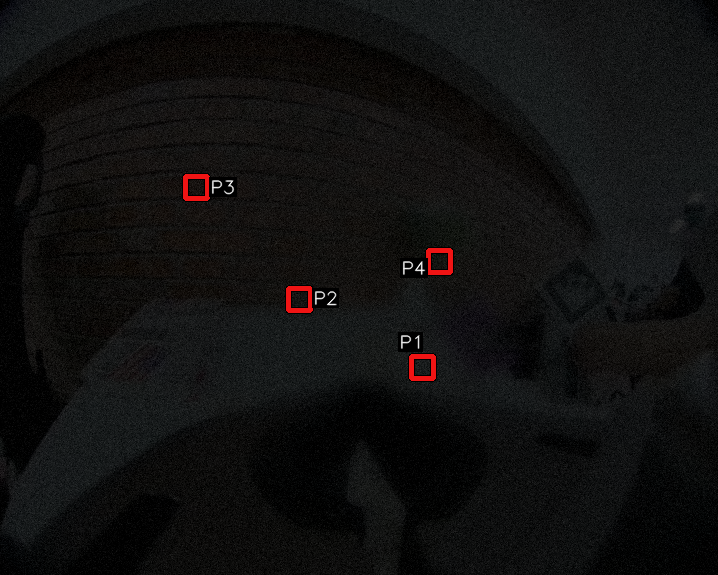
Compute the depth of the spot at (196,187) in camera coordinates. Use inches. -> 12.5 inches
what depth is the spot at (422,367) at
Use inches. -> 9.4 inches
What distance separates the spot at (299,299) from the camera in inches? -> 18.8 inches
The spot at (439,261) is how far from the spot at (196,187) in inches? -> 22.3 inches
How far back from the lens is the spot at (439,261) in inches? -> 17.3 inches
